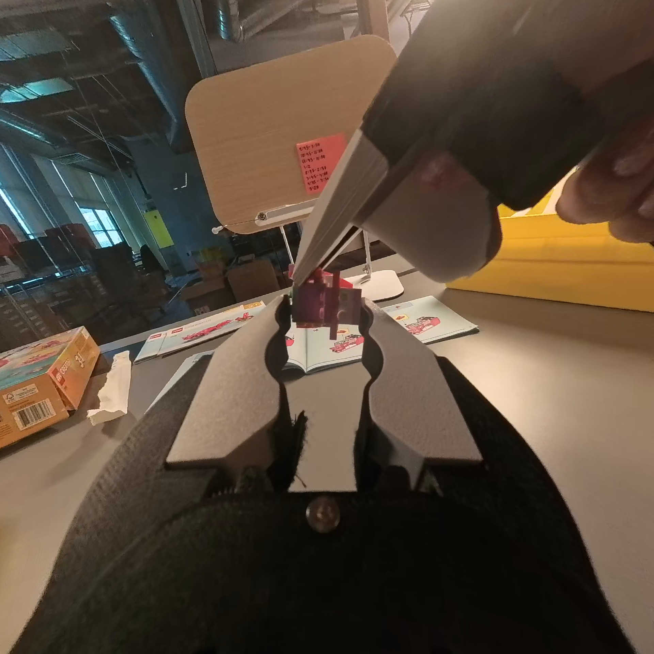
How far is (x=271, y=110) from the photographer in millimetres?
431

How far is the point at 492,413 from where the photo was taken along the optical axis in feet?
0.243

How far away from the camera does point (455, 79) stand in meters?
0.064

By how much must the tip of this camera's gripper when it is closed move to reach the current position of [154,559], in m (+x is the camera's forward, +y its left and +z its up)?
(-0.108, 0.028, -0.053)

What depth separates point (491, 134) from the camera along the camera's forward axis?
6.9 cm

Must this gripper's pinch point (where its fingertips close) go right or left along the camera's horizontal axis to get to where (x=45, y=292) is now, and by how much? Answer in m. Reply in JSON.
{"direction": "left", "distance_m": 3.334}

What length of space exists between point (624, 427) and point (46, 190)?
6.762 metres

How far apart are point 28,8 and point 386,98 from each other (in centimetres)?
340.2

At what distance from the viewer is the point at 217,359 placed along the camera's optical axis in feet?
0.302

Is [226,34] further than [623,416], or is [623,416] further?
[226,34]

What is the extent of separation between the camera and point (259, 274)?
2.901m

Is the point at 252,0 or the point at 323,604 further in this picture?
the point at 252,0

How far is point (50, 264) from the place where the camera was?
11.478 feet

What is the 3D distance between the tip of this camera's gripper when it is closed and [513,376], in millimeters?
183

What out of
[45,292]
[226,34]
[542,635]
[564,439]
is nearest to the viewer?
[542,635]

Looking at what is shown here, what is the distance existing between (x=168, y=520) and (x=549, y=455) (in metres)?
0.204

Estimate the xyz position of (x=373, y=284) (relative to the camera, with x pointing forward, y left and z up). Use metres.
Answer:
(0.519, -0.089, 0.080)

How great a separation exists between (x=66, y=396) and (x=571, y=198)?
495 millimetres

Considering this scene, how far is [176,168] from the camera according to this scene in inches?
178.71

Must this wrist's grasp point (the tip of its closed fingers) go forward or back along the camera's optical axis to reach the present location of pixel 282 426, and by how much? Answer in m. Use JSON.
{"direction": "back", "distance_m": 0.078}

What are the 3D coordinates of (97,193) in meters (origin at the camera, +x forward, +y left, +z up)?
(4.937, 4.134, 2.393)

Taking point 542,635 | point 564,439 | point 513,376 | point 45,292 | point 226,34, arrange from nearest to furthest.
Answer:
point 542,635, point 564,439, point 513,376, point 226,34, point 45,292

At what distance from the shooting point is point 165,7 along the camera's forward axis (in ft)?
8.906

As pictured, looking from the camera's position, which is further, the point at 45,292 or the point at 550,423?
the point at 45,292

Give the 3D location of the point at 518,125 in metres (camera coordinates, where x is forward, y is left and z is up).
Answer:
(0.067, -0.047, 0.049)

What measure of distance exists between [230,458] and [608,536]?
0.178 meters

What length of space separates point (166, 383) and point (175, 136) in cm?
543.3
